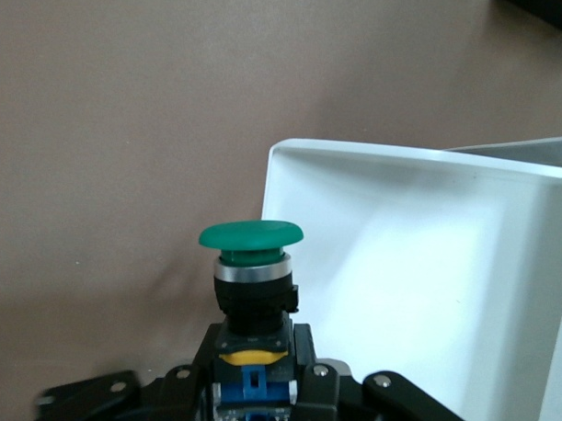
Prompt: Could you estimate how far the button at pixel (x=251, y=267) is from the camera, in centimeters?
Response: about 12.6cm

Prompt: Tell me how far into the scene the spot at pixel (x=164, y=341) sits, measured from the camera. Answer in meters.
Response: about 0.300m

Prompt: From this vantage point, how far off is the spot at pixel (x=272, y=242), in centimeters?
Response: about 12.5cm

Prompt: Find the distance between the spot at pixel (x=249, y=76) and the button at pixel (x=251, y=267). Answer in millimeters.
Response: about 197mm

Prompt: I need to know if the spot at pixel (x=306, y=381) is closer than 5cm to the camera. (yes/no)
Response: no

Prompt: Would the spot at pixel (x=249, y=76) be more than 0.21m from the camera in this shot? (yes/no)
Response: yes

